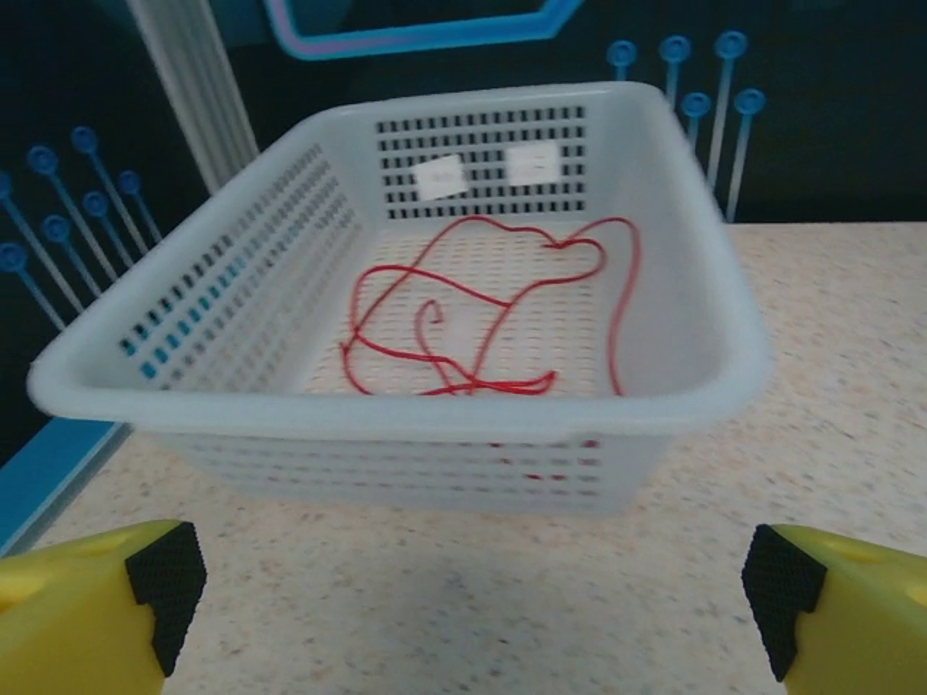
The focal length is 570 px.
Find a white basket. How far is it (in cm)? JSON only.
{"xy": [207, 351], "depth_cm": 29.0}
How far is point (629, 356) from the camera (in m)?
0.290
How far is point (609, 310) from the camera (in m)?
0.351
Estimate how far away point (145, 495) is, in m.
0.294
